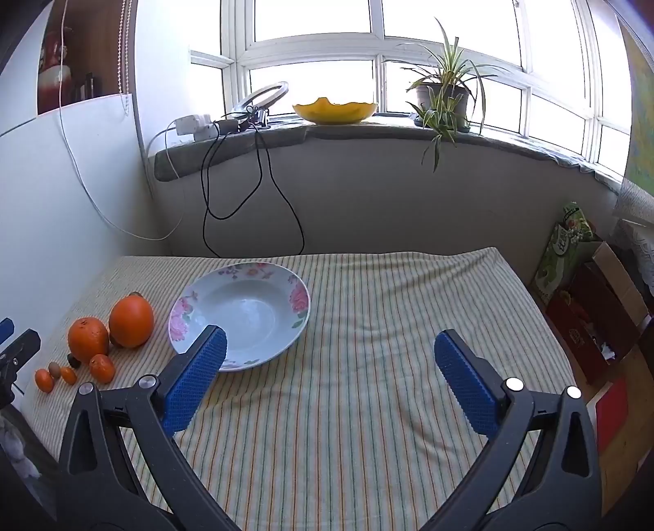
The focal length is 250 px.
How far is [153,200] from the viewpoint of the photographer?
1.913 feet

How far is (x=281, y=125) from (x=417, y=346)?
0.540 metres

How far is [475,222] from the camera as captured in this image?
0.555 m

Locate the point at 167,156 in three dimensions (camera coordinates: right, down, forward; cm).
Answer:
(-40.9, -26.1, 51.3)

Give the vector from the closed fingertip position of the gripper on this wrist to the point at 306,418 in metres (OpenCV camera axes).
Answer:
(-0.021, 0.109, 0.068)

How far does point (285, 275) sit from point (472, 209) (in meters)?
0.479

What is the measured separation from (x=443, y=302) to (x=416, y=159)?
1.077 feet

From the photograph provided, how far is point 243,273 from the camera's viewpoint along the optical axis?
34.8 cm

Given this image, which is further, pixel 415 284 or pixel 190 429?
pixel 415 284

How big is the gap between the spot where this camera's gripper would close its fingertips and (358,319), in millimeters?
179

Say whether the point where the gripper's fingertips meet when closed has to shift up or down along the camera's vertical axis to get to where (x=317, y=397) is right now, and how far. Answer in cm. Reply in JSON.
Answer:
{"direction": "down", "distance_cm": 9.6}

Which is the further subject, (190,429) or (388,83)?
(388,83)

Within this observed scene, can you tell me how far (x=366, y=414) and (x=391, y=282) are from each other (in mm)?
195

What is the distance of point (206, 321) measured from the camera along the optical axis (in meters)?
0.295

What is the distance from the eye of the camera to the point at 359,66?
96.9 cm

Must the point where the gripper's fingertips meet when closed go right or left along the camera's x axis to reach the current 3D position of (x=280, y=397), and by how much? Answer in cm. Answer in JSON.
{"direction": "left", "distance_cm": 4.7}

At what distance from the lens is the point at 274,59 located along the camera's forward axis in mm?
924

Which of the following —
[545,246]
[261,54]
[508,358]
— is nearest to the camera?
[508,358]

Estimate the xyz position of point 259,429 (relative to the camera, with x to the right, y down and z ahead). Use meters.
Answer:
(-0.062, 0.156, 0.186)

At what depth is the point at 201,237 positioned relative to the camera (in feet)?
2.069

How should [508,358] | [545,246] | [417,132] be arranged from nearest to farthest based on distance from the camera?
[508,358], [417,132], [545,246]

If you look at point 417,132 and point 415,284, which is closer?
point 415,284

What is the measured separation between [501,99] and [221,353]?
1.586 meters

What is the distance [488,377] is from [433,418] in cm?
16.4

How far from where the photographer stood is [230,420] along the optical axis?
19.2 centimetres

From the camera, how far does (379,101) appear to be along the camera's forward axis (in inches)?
41.38

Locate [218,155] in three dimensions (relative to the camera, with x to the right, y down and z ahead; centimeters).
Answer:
(-24.9, -23.6, 50.2)
